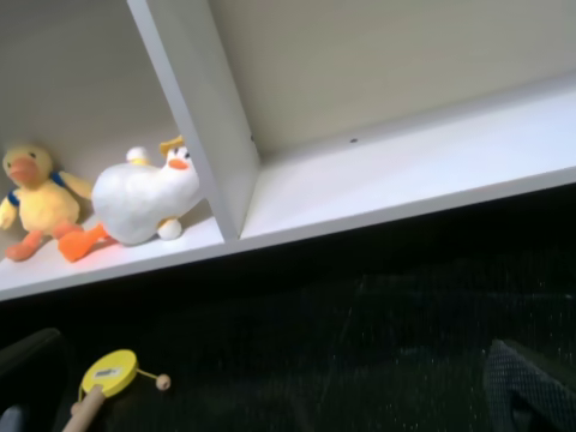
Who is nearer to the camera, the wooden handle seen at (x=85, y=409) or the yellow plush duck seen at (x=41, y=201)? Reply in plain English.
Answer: The wooden handle, I think.
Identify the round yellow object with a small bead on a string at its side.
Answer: It is a toy rattle drum.
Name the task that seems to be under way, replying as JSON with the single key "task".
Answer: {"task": "handling toys near a shelf"}
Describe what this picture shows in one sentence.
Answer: Two plush ducks, one yellow and one white, sit in the left compartment of a white shelf, with an empty compartment beside them and a yellow rattle drum against the dark area below.
